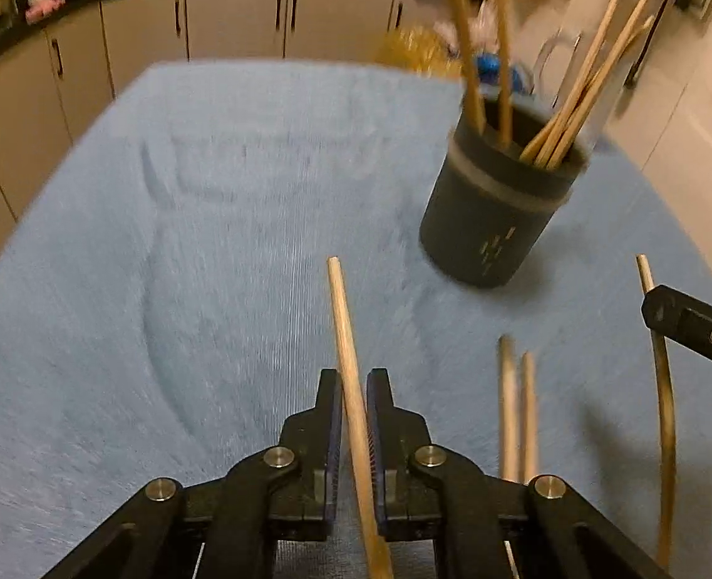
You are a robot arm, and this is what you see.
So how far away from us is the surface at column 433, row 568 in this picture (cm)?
13.6 centimeters

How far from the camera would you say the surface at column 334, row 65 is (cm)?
46.0 centimeters

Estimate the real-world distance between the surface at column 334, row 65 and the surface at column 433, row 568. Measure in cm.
54.1 centimeters

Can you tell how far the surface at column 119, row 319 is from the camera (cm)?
19.0 centimeters

